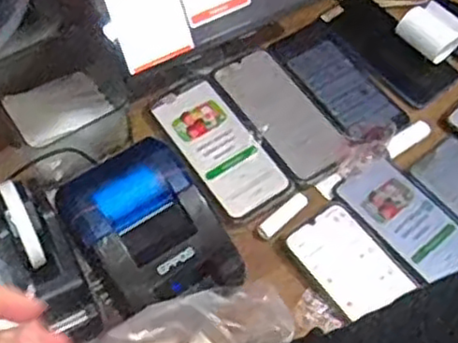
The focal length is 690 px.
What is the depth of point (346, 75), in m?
0.77
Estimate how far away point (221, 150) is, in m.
0.72
